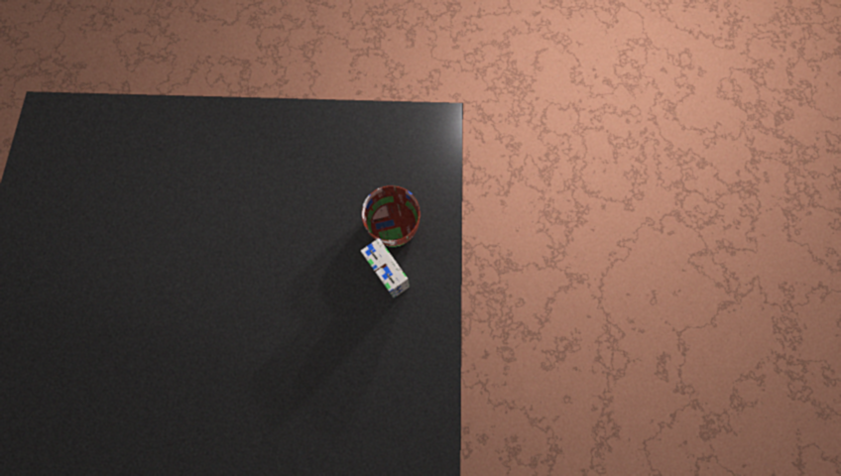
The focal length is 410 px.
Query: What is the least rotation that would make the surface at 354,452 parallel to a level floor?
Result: approx. 0 degrees
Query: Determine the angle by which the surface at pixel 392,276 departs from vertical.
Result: approx. 90 degrees
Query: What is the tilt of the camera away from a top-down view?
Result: approx. 13 degrees
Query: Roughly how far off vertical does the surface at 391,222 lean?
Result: approx. 90 degrees
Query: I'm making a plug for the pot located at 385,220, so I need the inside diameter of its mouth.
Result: approx. 13 cm
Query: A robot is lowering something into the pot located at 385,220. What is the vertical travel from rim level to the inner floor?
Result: approx. 9 cm
